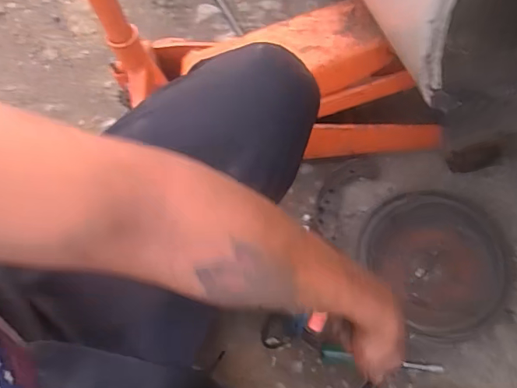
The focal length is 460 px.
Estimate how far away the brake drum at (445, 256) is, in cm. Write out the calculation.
Edges: (394, 196), (485, 323)
Real size: about 24.6 cm
Size in the image = sqrt((485 - 394)^2 + (323 - 196)^2) = 156 px
Distance from the camera = focal length * real size / size in the image = 460 * 24.6 / 156 = 72.5 cm
